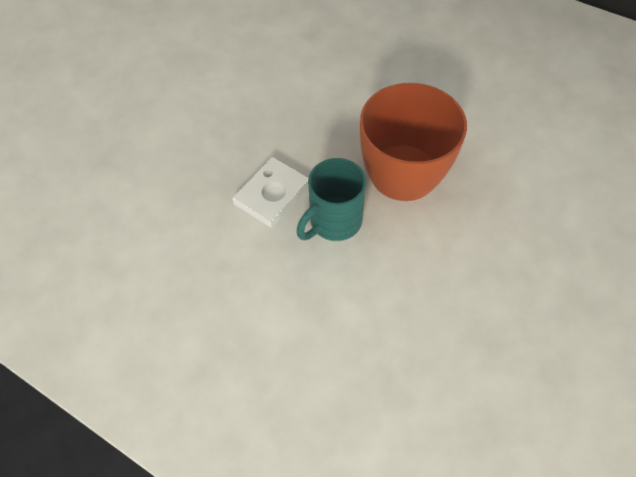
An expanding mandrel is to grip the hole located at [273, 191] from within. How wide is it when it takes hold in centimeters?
3.3
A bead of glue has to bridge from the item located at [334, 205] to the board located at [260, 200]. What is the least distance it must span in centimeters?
2.6
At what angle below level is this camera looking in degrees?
60
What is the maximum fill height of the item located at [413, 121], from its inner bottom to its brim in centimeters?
10.3
